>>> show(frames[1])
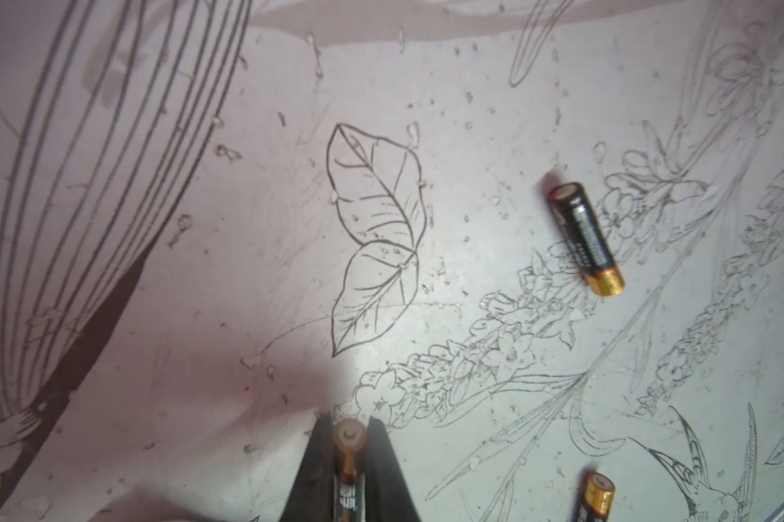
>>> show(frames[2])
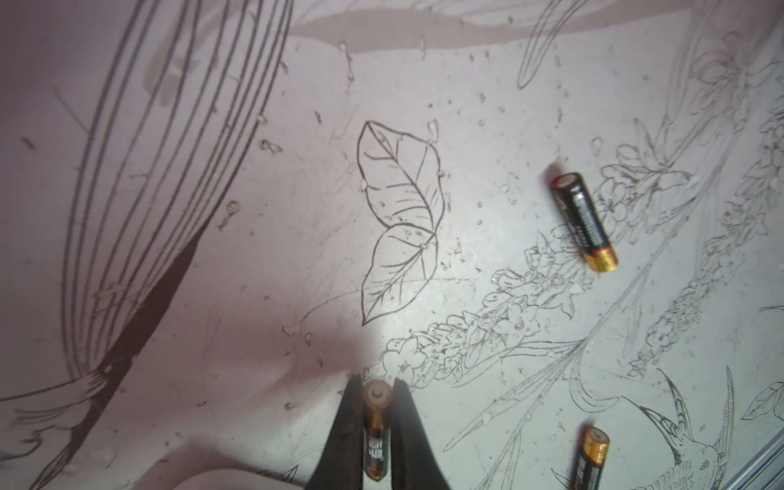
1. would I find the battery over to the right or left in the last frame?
Right
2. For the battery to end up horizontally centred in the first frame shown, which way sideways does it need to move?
Left
